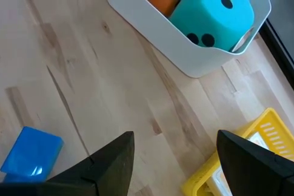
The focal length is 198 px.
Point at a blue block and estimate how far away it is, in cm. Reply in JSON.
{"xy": [31, 151], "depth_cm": 16.1}
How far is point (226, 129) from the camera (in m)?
0.279
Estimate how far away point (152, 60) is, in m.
0.268
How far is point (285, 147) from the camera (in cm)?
25.1
